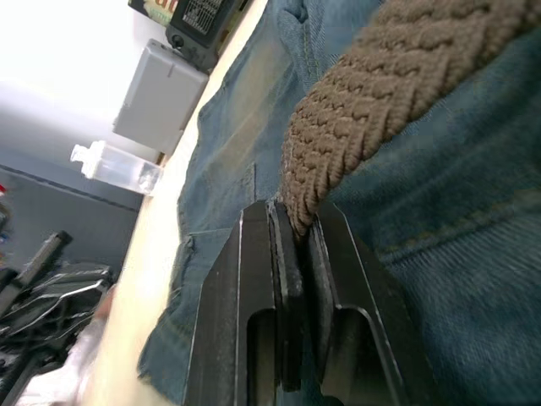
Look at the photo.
- What's the z-distance of the spot at pixel x=207, y=133 from the camera?
A: 43 centimeters
B: 79 centimeters
C: 269 centimeters
D: 146 centimeters
- A
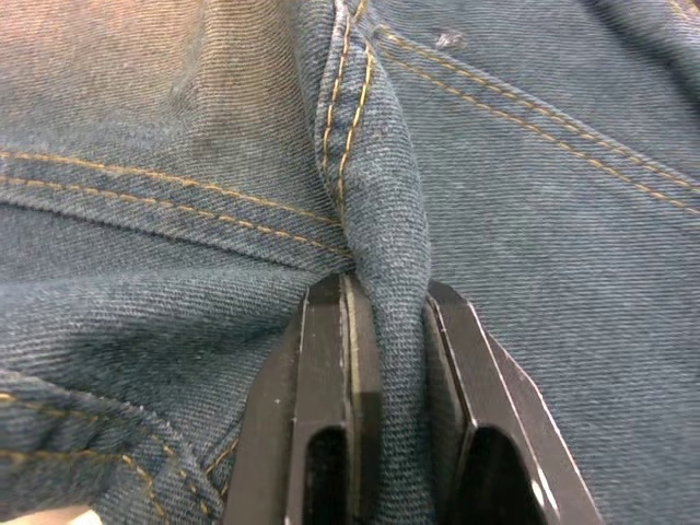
- What's the z-distance of the spot at pixel x=478, y=108 from the camera?
A: 53 centimeters
B: 11 centimeters
C: 115 centimeters
D: 24 centimeters
- B
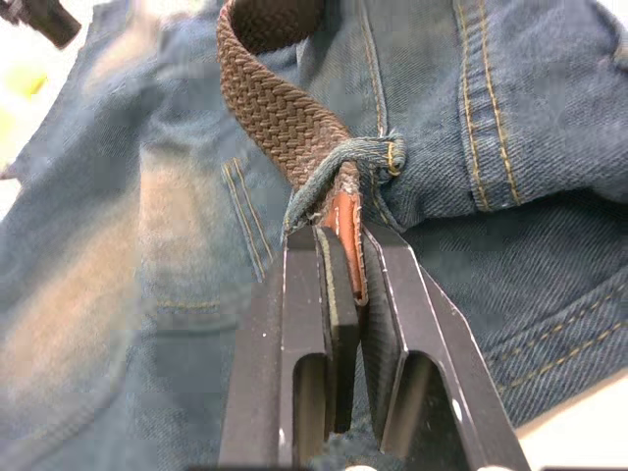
- What's the z-distance of the spot at pixel x=510, y=57 from the camera?
A: 5 centimeters
B: 2 centimeters
C: 23 centimeters
D: 11 centimeters
- D
